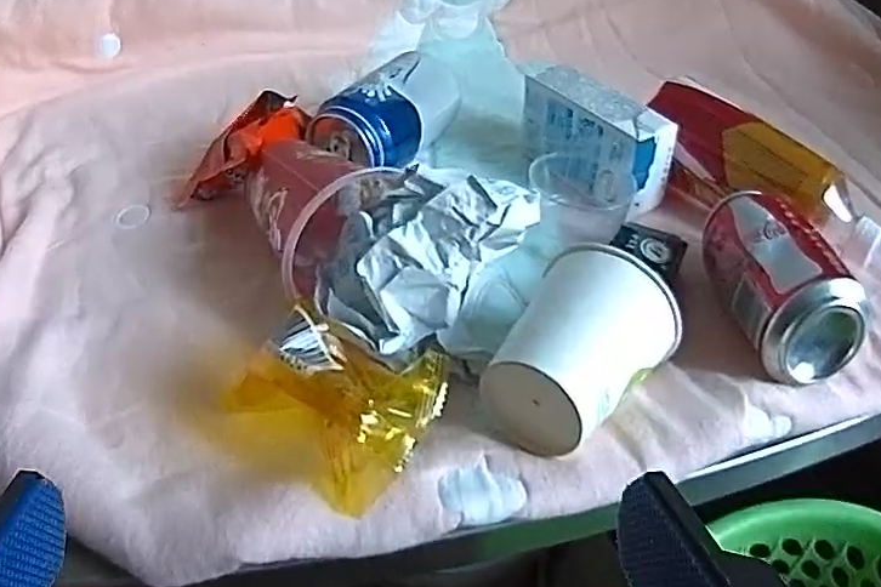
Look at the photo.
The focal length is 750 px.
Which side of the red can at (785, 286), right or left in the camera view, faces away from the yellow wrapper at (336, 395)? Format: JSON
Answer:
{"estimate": "right"}
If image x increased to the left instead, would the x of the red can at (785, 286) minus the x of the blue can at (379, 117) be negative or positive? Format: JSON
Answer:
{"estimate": "negative"}
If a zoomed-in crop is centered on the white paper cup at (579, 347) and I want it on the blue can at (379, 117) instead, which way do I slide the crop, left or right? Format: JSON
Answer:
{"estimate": "left"}
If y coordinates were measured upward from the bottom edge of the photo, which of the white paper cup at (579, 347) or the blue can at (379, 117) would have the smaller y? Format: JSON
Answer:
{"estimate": "the white paper cup"}
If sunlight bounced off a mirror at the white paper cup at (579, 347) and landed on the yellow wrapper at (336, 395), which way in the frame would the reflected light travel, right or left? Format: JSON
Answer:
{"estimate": "left"}
